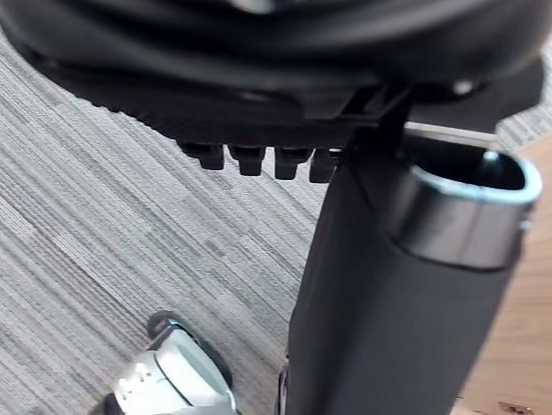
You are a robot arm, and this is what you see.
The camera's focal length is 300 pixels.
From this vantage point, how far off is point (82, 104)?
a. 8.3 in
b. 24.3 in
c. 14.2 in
b
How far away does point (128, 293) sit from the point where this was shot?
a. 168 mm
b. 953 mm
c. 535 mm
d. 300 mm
c
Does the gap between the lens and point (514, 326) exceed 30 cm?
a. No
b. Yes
b
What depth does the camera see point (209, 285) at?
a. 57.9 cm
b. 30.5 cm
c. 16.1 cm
a
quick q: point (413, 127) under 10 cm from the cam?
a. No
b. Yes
b
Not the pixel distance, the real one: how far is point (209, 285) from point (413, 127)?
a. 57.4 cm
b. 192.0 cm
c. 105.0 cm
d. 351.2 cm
a
